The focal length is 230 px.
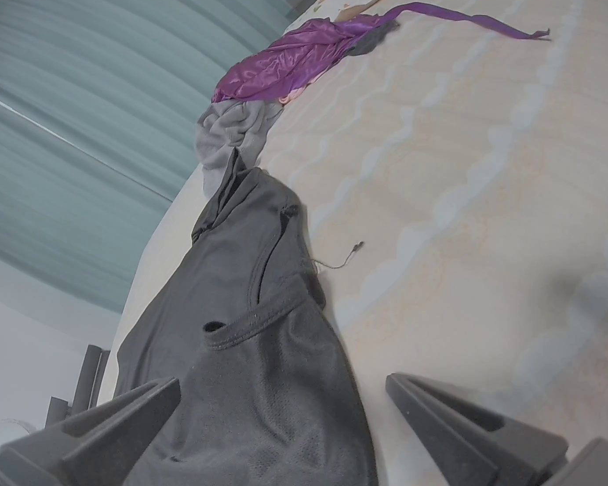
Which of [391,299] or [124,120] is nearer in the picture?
[391,299]

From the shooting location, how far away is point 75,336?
1.531m

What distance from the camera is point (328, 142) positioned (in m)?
0.228

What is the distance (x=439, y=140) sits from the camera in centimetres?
13.3

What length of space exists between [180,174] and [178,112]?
446 millimetres

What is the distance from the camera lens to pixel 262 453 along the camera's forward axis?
0.321 feet

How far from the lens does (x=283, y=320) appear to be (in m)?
0.119

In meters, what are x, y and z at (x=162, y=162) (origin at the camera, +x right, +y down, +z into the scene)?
(-1.002, -0.604, 1.427)

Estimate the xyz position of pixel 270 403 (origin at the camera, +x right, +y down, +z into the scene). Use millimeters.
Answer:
(-18, 92, 112)

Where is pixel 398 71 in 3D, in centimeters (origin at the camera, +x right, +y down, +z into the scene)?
(10.3, -18.1, 20.5)

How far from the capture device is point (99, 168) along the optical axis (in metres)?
1.262

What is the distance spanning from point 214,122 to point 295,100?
0.163 m

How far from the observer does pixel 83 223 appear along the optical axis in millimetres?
1428

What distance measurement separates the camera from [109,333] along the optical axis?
1879 millimetres

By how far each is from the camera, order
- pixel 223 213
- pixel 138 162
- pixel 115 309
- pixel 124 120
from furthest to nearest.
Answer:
pixel 115 309 → pixel 138 162 → pixel 124 120 → pixel 223 213

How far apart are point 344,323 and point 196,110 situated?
66.27 inches

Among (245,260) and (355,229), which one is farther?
(245,260)

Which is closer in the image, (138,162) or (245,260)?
(245,260)

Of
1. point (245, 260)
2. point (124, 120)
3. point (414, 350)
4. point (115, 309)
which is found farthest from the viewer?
point (115, 309)

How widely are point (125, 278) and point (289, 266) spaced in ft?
8.184

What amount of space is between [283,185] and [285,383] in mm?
192

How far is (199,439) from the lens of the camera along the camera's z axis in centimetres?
13.2

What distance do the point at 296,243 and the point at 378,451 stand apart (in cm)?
14.3
